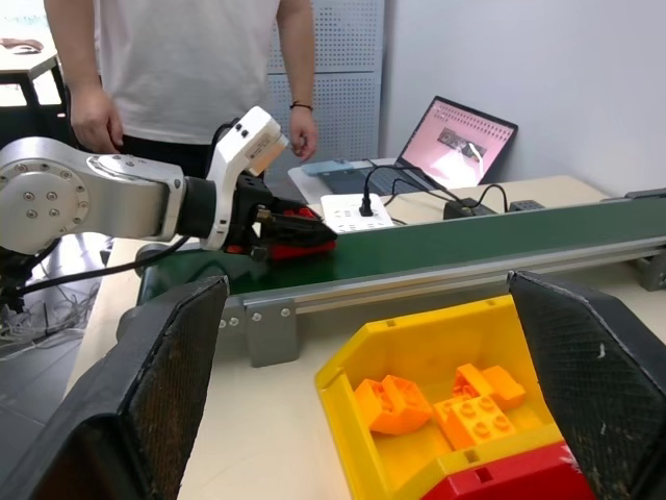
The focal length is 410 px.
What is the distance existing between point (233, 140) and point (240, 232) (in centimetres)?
7.3

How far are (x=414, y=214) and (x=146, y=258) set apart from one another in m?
0.435

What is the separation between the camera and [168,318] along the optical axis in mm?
73

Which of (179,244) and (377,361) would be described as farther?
(179,244)

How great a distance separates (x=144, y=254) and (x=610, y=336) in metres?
0.379

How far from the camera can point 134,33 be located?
2.548 ft

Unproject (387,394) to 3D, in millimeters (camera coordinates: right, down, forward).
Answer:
(45, 107, 304)

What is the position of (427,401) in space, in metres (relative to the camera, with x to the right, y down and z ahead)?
(0.079, 0.121, 0.327)

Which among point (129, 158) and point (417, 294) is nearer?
point (129, 158)

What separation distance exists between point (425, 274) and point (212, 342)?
29.1 cm

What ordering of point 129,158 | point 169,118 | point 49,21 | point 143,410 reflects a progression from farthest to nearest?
point 169,118
point 49,21
point 129,158
point 143,410

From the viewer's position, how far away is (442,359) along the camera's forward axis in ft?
1.083

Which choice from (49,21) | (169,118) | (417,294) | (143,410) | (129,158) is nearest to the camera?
(143,410)

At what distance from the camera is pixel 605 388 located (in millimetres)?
68

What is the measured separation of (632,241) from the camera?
42.1cm

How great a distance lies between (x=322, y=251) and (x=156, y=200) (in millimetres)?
153

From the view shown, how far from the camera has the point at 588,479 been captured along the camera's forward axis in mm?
73

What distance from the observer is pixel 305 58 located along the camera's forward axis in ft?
3.018

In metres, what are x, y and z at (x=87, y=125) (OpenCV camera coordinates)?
(-0.419, -0.218, 0.710)

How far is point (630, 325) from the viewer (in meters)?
0.069

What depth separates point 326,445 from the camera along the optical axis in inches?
11.87

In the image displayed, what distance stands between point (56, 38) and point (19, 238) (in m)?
0.632

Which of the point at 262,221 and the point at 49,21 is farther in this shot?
the point at 49,21
